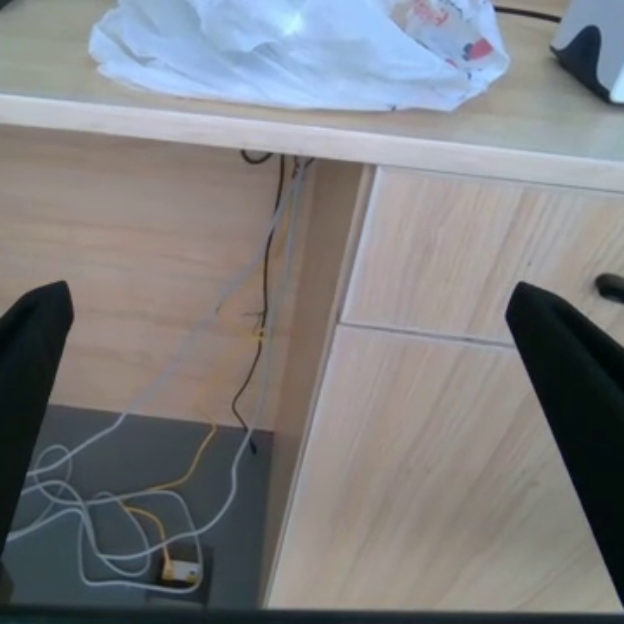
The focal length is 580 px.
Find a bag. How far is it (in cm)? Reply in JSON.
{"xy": [288, 42], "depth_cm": 28.6}
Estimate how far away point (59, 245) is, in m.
1.00
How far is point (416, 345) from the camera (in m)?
0.40
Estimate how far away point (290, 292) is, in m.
1.00
